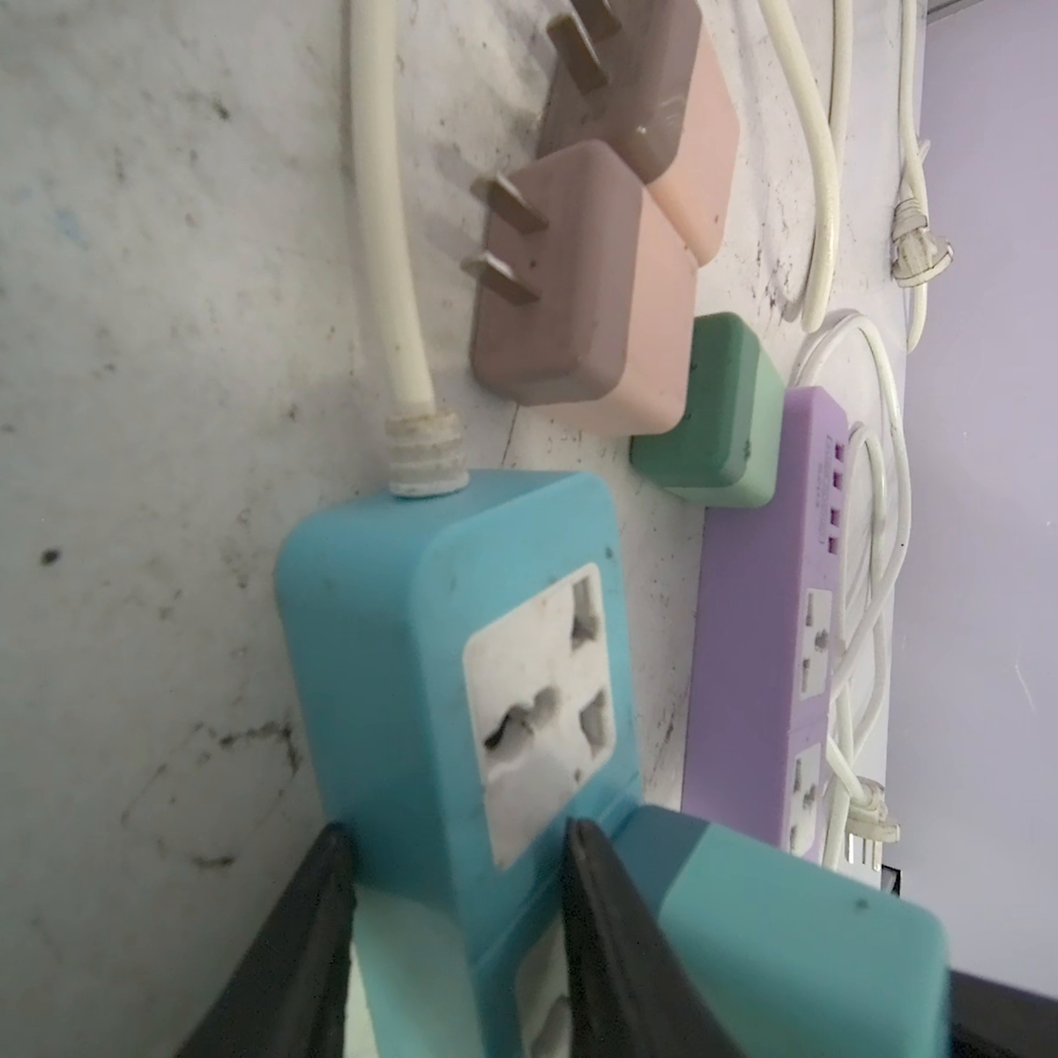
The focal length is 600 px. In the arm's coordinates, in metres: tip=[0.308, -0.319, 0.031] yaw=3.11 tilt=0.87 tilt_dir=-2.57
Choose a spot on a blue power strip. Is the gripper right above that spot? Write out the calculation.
Blue power strip: at (408, 642)
Where the gripper would land: (457, 864)
Offset right in the picture: about -0.019 m
Offset up in the picture: about 0.037 m
Picture right, in the arm's axes = (cos(yaw), sin(yaw)) = (cos(3.11), sin(3.11)) = (-1.000, 0.032)
Picture up, in the arm's axes = (-sin(yaw), cos(yaw)) = (-0.032, -1.000)
Move = offset right * picture right + offset up * picture up = -0.019 * (-1.000, 0.032) + 0.037 * (-0.032, -1.000) = (0.018, -0.038) m
Target = tip + move = (0.308, -0.319) + (0.018, -0.038) = (0.326, -0.357) m
Distance to move = sqrt(0.018^2 + (-0.038)^2) = 0.042 m
Lined up (within 0.02 m)? 0.042 >= 0.02, so no
